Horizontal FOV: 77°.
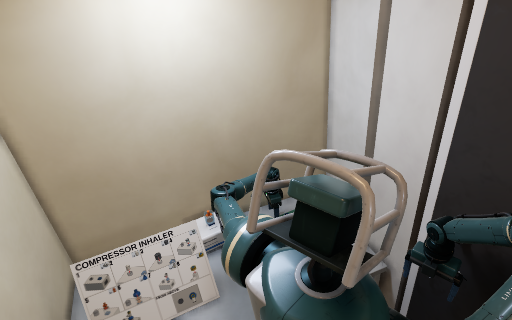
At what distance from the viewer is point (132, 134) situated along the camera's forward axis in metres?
1.207

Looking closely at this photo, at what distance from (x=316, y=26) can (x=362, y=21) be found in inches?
8.35

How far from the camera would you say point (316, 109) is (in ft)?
4.797

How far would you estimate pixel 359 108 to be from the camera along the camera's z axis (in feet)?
4.137

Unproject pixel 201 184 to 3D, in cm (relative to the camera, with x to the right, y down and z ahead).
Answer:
(-24.2, 10.9, 142.2)

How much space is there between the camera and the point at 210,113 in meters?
1.283

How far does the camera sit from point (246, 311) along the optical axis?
3.697 ft

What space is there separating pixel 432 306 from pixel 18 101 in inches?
59.48

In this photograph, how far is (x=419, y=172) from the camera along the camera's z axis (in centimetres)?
96.9

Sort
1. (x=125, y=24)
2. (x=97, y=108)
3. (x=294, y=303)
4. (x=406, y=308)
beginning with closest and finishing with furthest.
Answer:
(x=294, y=303), (x=125, y=24), (x=97, y=108), (x=406, y=308)

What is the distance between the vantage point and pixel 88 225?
1314 mm

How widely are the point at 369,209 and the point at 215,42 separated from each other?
0.946 meters

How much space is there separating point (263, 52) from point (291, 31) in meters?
0.137

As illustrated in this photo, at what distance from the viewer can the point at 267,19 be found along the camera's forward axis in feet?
3.915

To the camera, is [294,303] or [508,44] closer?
[294,303]

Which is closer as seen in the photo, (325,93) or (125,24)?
(125,24)

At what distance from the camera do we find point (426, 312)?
111.1cm

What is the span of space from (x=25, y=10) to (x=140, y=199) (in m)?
0.752

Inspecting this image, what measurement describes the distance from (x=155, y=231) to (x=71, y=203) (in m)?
0.366

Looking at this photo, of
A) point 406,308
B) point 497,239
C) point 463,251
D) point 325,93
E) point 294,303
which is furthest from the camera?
point 325,93

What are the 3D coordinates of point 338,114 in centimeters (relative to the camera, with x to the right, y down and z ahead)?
(36.4, -20.1, 141.3)

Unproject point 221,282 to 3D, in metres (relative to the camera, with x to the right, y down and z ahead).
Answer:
(-0.133, 0.474, 1.240)
